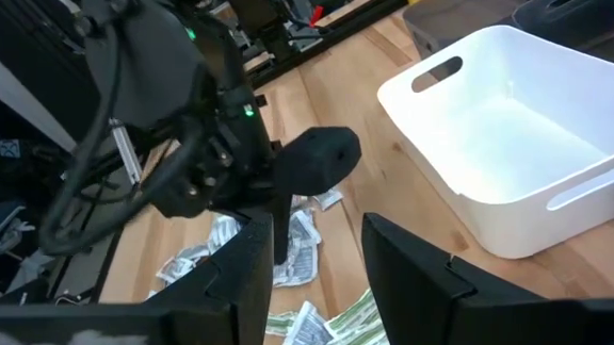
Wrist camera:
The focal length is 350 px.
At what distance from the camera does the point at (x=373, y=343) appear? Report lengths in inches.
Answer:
10.4 inches
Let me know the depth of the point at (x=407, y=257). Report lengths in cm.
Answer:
7.6 centimeters
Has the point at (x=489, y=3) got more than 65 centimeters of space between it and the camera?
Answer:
nope
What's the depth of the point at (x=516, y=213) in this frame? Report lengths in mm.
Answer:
219 millimeters
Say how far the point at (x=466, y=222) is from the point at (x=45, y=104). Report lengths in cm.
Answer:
385.3 centimeters
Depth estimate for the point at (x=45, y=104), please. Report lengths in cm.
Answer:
308.6 centimeters
